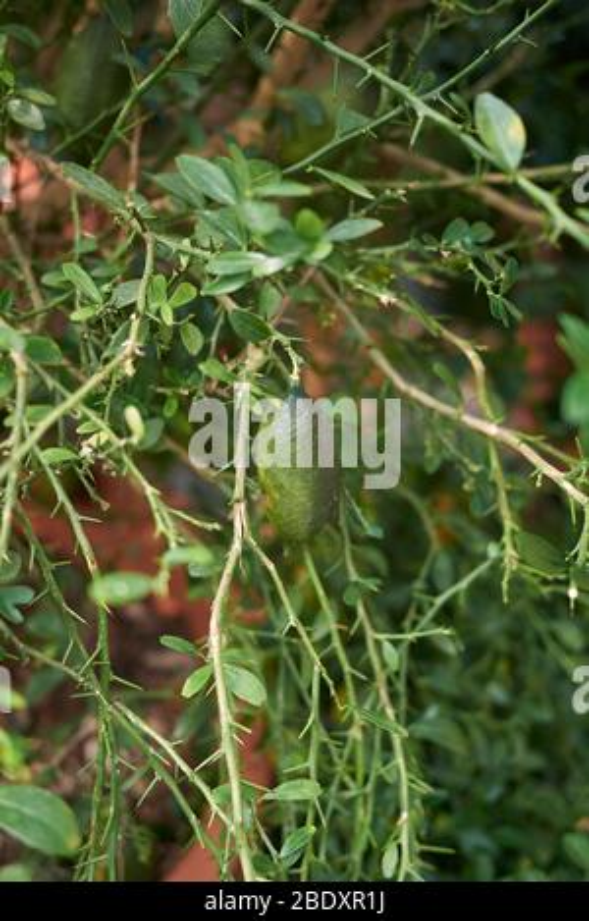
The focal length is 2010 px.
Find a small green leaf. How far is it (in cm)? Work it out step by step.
Location: (501, 130)
Edge pixels: (481, 93), (517, 167)
Apparent size = √((517 − 481)² + (167 − 93)²) = 82 px
Physical size ≈ 2.9 cm
Depth = focal length × physical size ÷ apparent size = 2010 × 2.9 ÷ 82 = 71.1 cm
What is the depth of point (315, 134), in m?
1.17
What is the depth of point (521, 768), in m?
1.19
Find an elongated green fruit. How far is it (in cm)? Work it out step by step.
Location: (297, 482)
Edge pixels: (293, 391), (303, 542)
Apparent size = √((303 − 293)² + (542 − 391)²) = 151 px
Physical size ≈ 6.6 cm
Depth = focal length × physical size ÷ apparent size = 2010 × 6.6 ÷ 151 = 87.9 cm
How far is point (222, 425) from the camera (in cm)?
94.0
